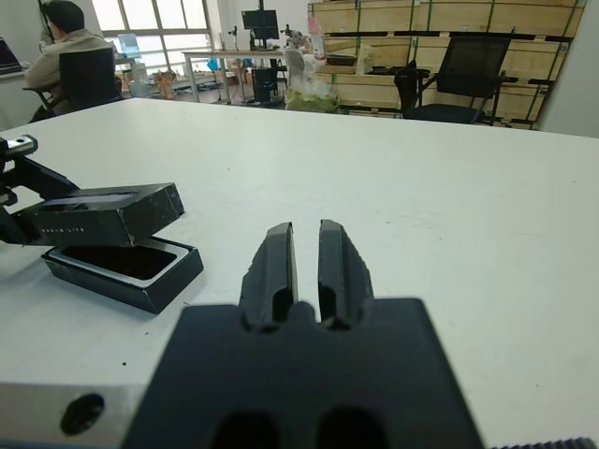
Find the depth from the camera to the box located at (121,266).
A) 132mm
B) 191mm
B)

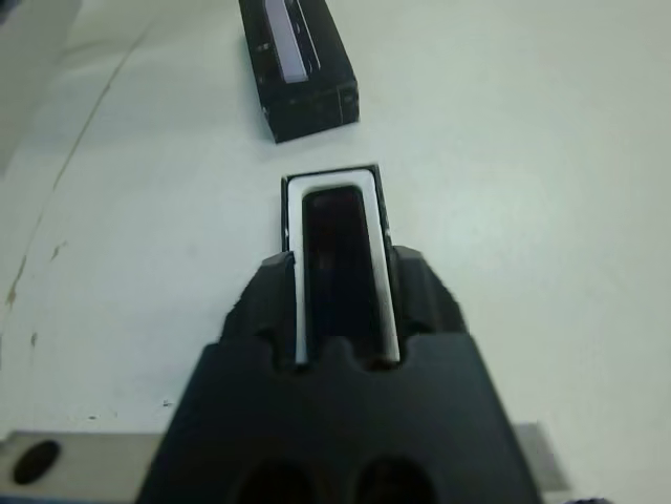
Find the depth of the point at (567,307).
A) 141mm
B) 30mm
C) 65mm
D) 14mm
A)

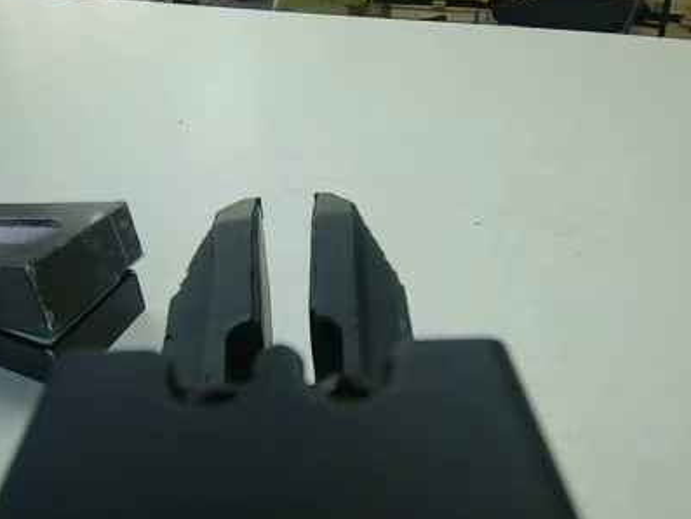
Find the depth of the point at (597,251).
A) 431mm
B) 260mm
B)

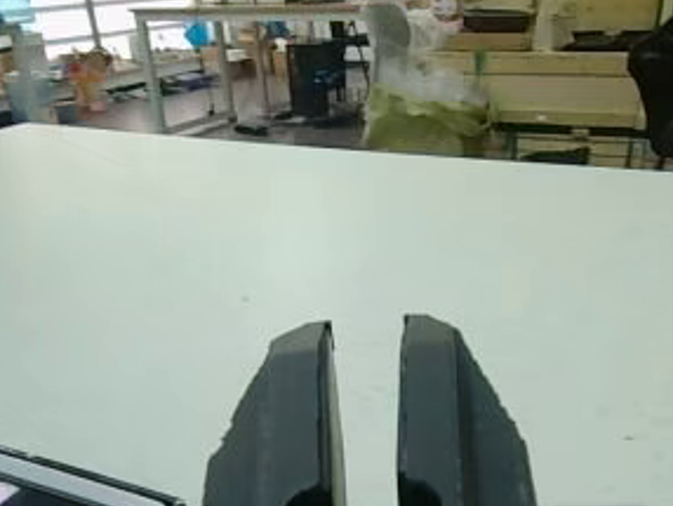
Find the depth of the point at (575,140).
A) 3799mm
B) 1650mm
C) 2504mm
C)

